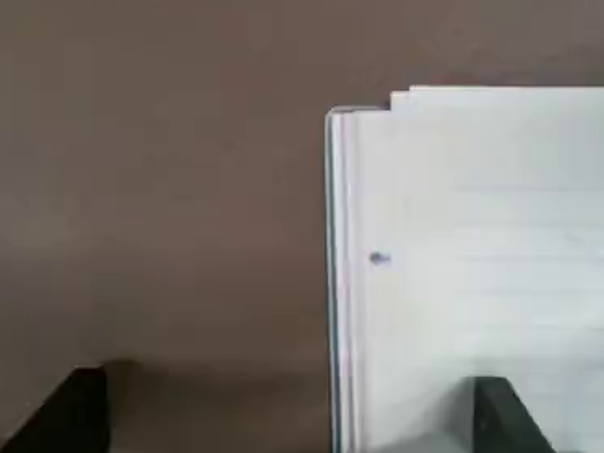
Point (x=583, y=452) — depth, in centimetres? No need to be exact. Approximately 14 centimetres.
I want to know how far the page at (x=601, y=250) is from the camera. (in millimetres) Approximately 140 millimetres.
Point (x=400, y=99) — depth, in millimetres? Approximately 142 millimetres.
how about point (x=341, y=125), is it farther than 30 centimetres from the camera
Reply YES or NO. NO.
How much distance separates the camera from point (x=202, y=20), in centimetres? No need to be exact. Approximately 15 centimetres.
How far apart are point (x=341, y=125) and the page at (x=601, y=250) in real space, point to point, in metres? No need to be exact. Approximately 0.07 metres.
